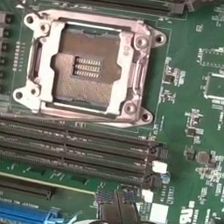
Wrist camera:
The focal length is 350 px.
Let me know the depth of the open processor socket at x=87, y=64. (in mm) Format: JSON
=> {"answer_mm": 246}
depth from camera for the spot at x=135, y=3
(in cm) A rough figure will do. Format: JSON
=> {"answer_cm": 24}
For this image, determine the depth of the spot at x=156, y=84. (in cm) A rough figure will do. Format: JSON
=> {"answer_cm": 25}
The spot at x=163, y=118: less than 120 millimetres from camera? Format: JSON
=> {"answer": false}
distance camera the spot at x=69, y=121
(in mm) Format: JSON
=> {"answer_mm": 251}
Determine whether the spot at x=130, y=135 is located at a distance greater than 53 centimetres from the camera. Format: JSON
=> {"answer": false}
